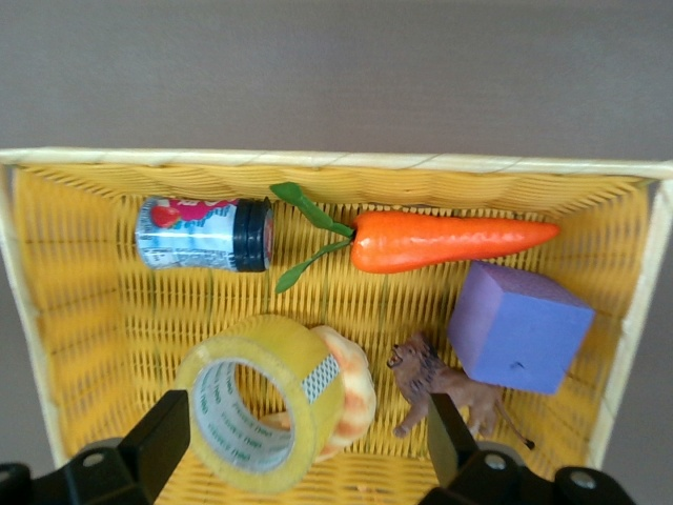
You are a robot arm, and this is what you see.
The camera depth at the croissant located at [351, 391] is 0.296 meters.
From the look of it, the tape located at [261, 404] is 0.340 meters from the camera.
In the depth comparison of the yellow basket located at [317, 162] and the orange carrot located at [453, 241], the closer one is the yellow basket.
The small black-lidded jar located at [206, 235] sits 0.249 meters from the camera.
A straight line from the yellow basket located at [317, 162] to the tape located at [261, 404] would be 0.219 meters long.
